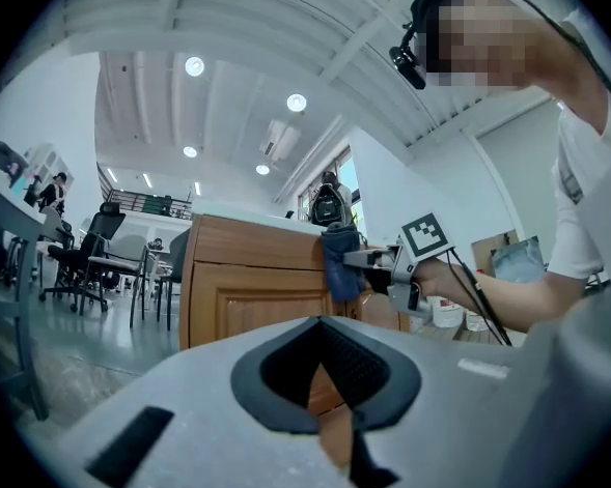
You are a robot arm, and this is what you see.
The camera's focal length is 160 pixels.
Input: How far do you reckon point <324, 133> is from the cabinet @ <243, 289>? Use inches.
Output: 211.8
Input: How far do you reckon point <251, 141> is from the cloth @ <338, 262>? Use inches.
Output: 267.7
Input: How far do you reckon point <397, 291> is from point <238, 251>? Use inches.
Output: 10.2
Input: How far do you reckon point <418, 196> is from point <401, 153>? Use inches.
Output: 30.2
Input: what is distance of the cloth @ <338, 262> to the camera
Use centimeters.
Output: 30.1
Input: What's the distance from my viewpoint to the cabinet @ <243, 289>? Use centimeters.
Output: 22.3
